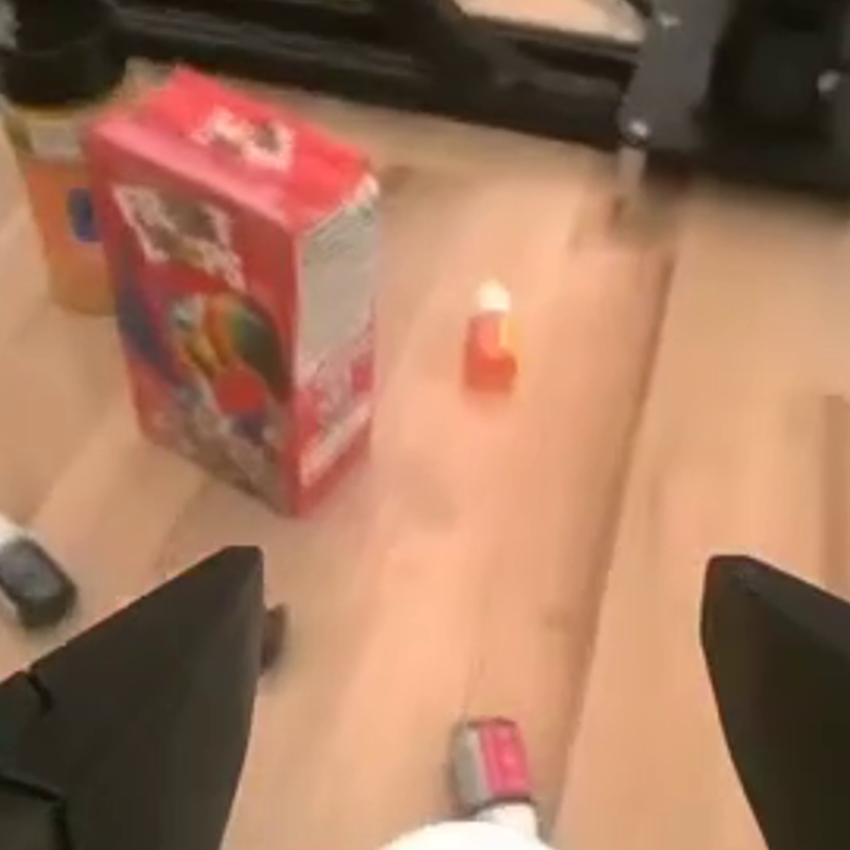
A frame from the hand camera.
If this photo were printed and then turned round through a full circle, which side would the red box located at [249, 283] be on, right or left?
A) left
B) right
A)
To blur out the red box located at [249, 283] for privacy, which half of the image should I blur, left or right?
A) left
B) right
A)
